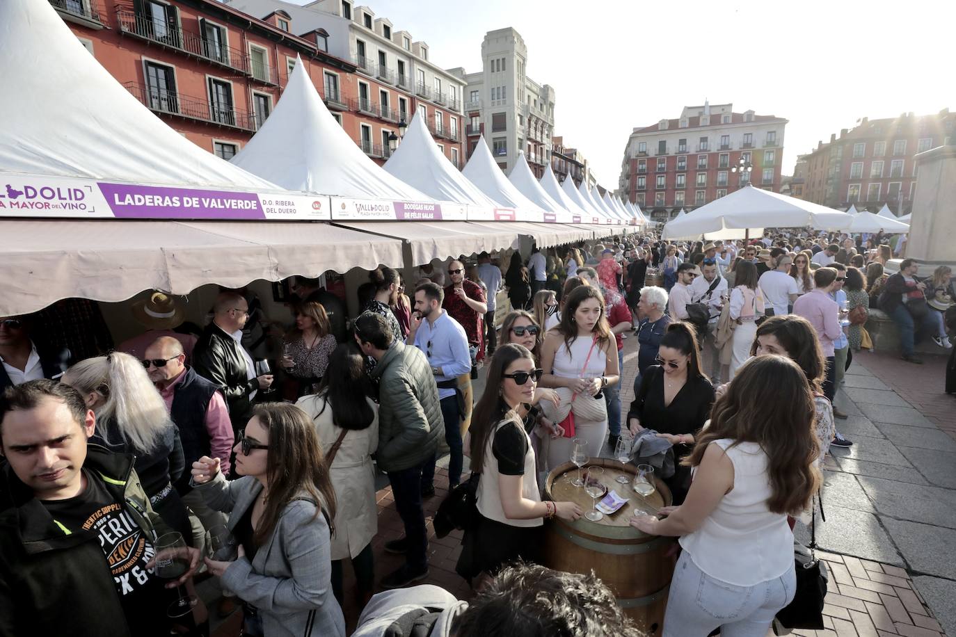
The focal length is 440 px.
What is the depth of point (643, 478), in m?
2.328
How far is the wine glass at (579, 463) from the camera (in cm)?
236.5
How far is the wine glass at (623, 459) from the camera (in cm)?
253.5
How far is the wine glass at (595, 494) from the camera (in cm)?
230.3
